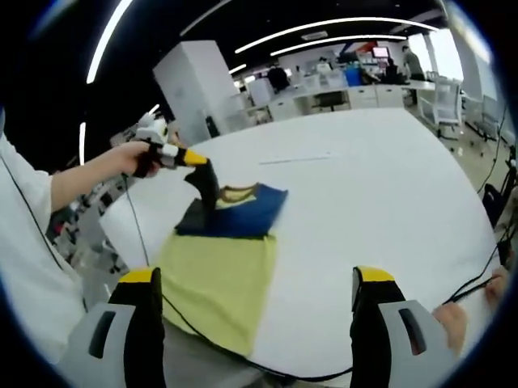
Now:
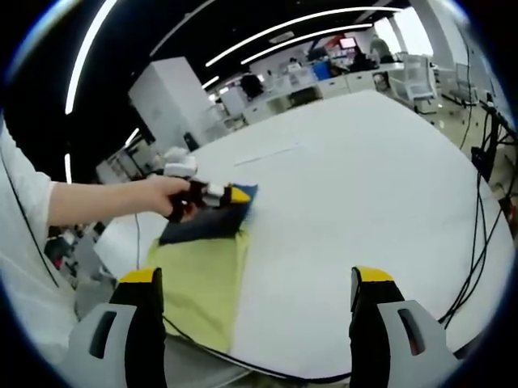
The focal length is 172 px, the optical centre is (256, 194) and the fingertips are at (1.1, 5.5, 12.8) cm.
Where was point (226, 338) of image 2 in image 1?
[249, 341]
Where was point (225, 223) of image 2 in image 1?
[251, 224]
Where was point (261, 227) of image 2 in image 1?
[289, 232]
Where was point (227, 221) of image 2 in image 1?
[254, 222]
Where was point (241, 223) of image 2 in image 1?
[270, 228]
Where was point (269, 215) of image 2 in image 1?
[296, 220]
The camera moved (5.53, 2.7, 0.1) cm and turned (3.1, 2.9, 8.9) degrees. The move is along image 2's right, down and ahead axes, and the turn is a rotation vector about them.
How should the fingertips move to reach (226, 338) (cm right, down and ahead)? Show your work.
Same point in image 1: (249, 341)
Lens distortion: too large to triangulate
Depth by eye ~ 17.5 cm
Right of the camera ~ -4.1 cm
Down from the camera ~ 20.2 cm
Offset = (right, down, depth) - fingertips = (-4.1, 20.2, 17.5) - (1.1, 5.5, 12.8) = (-5.2, 14.7, 4.7) cm
If I closed now, would that point be between the fingertips? no
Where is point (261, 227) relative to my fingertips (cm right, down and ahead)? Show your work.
Same point in image 1: (289, 232)
Lens distortion: too large to triangulate
Depth by eye ~ 33.6 cm
Right of the camera ~ 1.0 cm
Down from the camera ~ 6.6 cm
Offset = (right, down, depth) - fingertips = (1.0, 6.6, 33.6) - (1.1, 5.5, 12.8) = (-0.1, 1.1, 20.8) cm
If I closed now, would that point be between the fingertips? no
